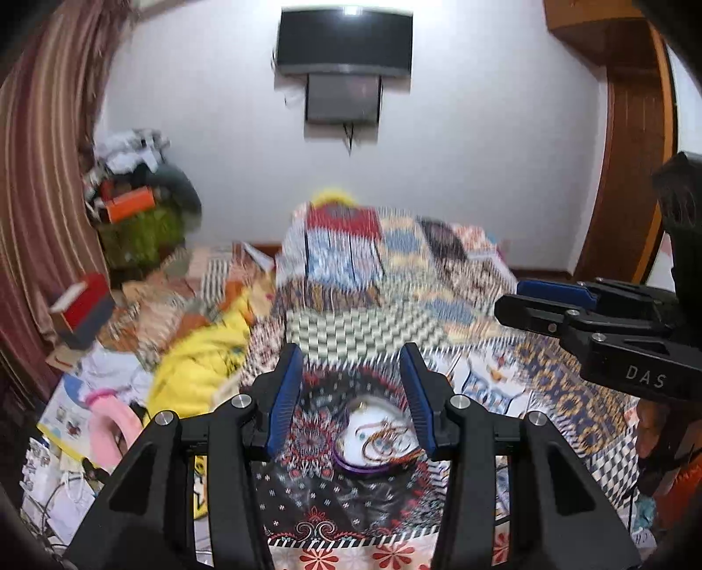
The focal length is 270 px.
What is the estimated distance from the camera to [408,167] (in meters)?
1.49

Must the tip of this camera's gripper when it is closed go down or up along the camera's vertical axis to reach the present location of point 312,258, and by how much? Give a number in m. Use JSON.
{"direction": "up", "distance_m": 0.099}

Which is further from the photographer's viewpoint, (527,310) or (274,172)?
(274,172)

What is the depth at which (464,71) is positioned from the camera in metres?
1.16

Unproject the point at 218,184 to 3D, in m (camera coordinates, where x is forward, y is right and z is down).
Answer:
(1.459, -0.837, -0.614)

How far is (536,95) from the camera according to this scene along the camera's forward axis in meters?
1.19

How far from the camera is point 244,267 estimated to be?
100.5cm

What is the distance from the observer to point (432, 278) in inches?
28.76

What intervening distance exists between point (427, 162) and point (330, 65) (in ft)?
2.67

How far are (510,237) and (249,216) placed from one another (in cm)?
184.7

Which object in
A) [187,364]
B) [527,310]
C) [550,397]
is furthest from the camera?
[187,364]

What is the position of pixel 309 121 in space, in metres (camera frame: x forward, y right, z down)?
(1.274, -0.236, -0.883)

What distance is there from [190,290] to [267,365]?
68.3 centimetres

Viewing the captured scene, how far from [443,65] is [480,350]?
5.300 ft

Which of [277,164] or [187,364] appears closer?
[187,364]

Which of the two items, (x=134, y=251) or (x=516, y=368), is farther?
(x=134, y=251)

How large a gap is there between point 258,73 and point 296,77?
23.2 centimetres

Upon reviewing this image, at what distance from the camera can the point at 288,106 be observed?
1.26m

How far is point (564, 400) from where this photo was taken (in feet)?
0.91

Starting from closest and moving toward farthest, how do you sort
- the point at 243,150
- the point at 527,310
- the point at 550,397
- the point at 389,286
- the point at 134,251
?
1. the point at 527,310
2. the point at 550,397
3. the point at 389,286
4. the point at 134,251
5. the point at 243,150

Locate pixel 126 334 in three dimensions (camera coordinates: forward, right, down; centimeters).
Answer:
(56.4, -65.3, 15.1)

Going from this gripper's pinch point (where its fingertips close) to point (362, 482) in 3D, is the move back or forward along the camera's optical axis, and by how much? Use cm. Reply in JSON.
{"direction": "forward", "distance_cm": 10.2}

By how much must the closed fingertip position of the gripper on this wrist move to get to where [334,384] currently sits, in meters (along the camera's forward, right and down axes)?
(0.225, -0.024, 0.107)

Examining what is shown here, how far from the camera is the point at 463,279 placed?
0.77 meters

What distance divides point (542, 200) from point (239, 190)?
214.5 cm

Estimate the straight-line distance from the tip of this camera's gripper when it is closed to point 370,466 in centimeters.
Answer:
17.8

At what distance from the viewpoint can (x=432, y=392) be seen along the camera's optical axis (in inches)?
3.37
